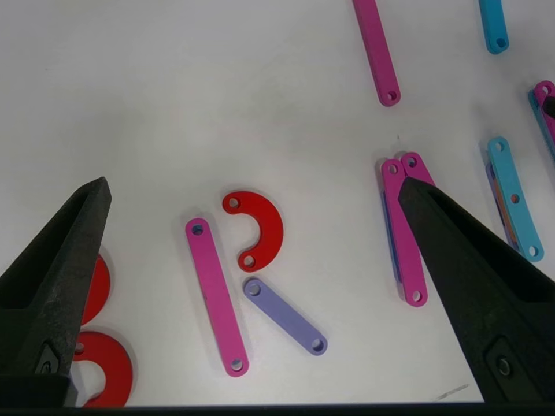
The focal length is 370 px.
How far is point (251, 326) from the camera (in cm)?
31.2
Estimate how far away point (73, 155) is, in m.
0.308
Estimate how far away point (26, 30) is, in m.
0.316
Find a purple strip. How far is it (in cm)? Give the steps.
Location: (286, 317)
Edge pixels: (245, 280), (325, 351)
Size in pixels = √((325 - 245)² + (351 - 280)²) = 107 px
Actual size ≈ 9.2 cm
Depth = focal length · actual size / size in pixels = 370 · 9.2 / 107 = 31.8 cm
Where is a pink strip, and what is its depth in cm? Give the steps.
Location: (215, 296)
Edge pixels: (194, 218), (239, 376)
Size in pixels = √((239 - 194)² + (376 - 218)²) = 164 px
Actual size ≈ 13.3 cm
Depth = focal length · actual size / size in pixels = 370 · 13.3 / 164 = 30.0 cm
